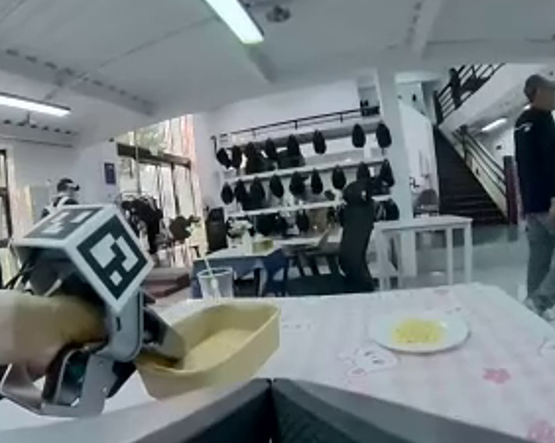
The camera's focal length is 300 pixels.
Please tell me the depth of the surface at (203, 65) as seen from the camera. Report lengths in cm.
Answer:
341 centimetres
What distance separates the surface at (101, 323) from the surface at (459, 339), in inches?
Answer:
18 inches
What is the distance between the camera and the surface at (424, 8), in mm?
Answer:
2512 millimetres
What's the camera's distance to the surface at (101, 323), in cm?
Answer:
21 centimetres
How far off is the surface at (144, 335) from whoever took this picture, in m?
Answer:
0.24 metres
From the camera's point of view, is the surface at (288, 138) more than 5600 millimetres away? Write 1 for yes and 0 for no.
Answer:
0
